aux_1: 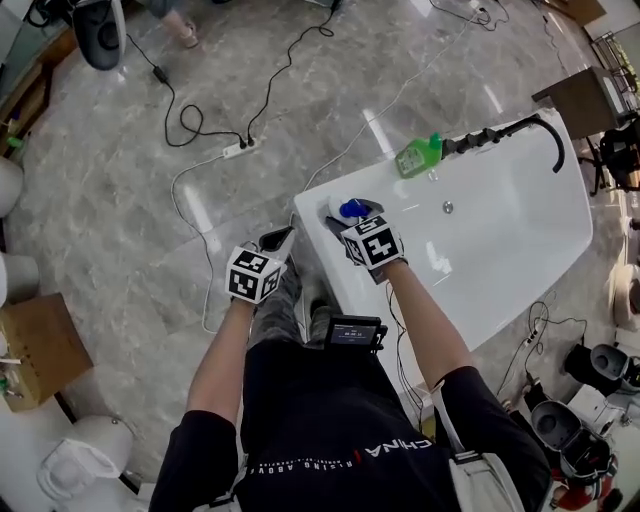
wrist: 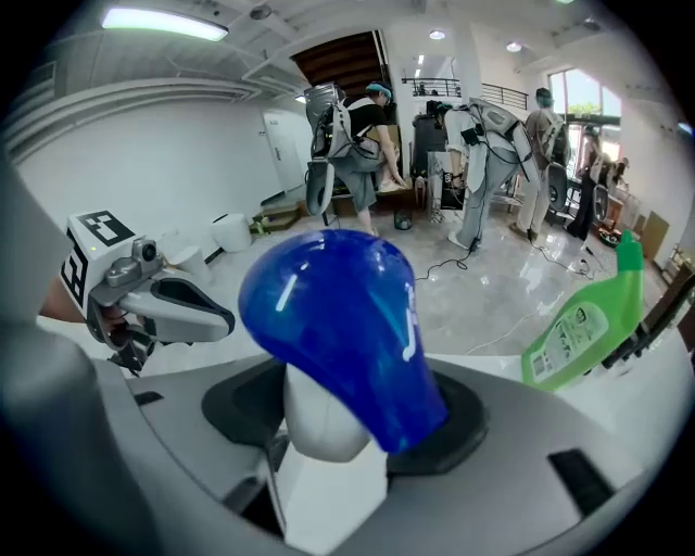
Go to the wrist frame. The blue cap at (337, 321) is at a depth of 0.07 m.
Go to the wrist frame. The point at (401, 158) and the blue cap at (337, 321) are 2.69 m apart.
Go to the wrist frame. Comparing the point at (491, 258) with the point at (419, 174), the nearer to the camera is the point at (491, 258).
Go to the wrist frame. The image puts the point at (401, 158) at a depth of 2.00 m.
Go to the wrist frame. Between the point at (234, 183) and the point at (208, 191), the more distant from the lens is the point at (234, 183).
